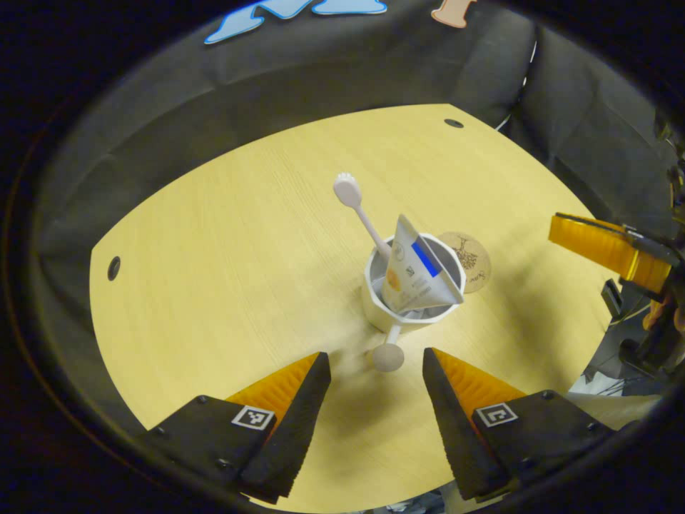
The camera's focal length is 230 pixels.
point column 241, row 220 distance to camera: 360 millimetres
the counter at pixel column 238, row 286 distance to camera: 300 millimetres
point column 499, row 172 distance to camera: 415 millimetres
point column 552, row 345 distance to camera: 222 millimetres
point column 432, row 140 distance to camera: 473 millimetres
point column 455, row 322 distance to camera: 263 millimetres
